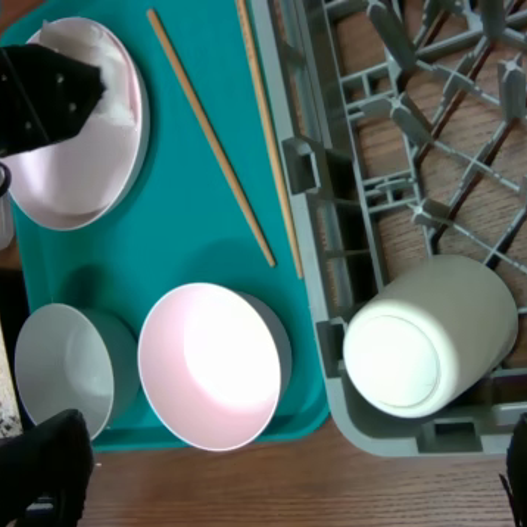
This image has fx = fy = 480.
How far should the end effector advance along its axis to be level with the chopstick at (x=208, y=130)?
316 millimeters
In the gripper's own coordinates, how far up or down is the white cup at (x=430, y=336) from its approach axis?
42 millimeters down
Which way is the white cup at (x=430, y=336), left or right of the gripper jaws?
right
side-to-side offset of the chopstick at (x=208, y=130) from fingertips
73 millimeters to the left
